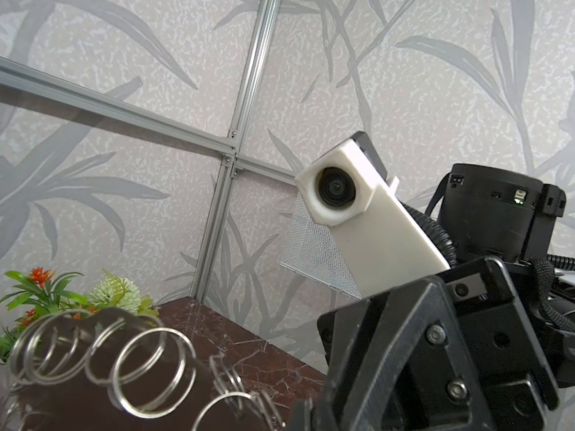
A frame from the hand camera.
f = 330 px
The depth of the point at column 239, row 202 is 34.8 inches.
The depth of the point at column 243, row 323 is 34.2 inches.
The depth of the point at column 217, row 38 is 29.4 inches.
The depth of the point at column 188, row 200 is 32.0 inches.
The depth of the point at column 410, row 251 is 6.5 inches.
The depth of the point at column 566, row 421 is 21.6 inches.
